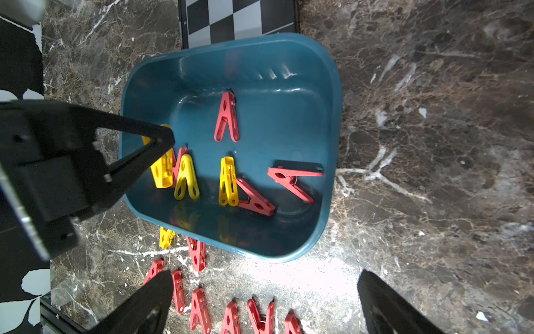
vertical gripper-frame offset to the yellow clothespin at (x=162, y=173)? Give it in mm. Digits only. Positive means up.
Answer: 6
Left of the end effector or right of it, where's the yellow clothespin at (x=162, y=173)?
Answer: left
